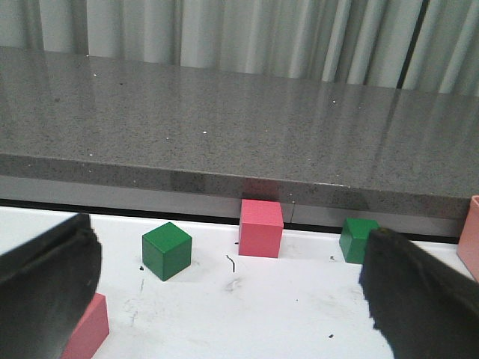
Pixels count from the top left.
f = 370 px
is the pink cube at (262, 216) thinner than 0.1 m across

Yep.

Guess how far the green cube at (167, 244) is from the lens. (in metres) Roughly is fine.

Close to 0.48 m.

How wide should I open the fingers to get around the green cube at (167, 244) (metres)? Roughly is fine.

Approximately 0.07 m.

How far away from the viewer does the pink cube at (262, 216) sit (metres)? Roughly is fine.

Roughly 0.53 m.

